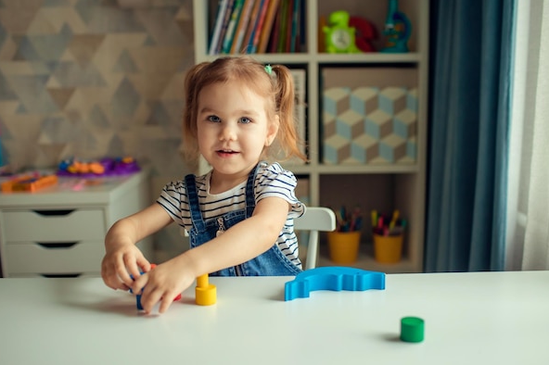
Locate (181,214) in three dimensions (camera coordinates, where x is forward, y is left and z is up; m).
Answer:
(1.03, 0.18, -0.06)

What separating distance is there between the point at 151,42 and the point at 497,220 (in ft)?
4.88

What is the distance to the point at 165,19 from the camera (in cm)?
214

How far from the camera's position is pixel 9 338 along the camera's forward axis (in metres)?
0.61

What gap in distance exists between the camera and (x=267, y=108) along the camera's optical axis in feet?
3.17

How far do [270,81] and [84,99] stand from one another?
1.43 meters

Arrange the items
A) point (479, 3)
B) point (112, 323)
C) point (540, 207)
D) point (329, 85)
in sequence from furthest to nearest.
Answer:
point (329, 85) > point (479, 3) > point (540, 207) > point (112, 323)

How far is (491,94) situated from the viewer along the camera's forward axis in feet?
4.64

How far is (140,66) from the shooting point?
2.16m

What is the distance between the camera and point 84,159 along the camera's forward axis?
222 cm

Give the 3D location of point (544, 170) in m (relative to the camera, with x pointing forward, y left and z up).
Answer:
(1.22, -0.62, 0.03)

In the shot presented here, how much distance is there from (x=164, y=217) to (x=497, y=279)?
23.0 inches

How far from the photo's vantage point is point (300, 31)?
6.58 ft

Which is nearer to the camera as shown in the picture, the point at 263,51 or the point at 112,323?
the point at 112,323

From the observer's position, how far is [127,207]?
1.90 meters

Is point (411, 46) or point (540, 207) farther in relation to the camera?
point (411, 46)

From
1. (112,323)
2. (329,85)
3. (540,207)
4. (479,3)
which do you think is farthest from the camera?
(329,85)

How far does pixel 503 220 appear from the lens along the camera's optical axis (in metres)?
1.35

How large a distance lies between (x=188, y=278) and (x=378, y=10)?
5.70 feet

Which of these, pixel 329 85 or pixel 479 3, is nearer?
pixel 479 3

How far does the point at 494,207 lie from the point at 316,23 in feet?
2.94

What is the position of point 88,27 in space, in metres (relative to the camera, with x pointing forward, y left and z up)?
(2.14, 0.75, 0.63)

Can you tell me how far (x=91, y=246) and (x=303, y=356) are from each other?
1326 mm
